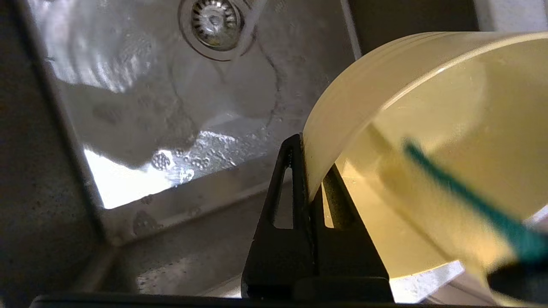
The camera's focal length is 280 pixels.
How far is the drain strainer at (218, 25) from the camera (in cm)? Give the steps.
Real size ≈ 8.3 cm
Endpoints: (191, 25), (243, 25)
Size in pixels = 243 − 191 = 52 px
Distance from the camera = focal length × real size ÷ size in pixels = 280 × 8.3 ÷ 52 = 44.7 cm
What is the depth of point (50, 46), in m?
0.359
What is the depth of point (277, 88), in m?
0.484
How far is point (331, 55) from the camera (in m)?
0.516
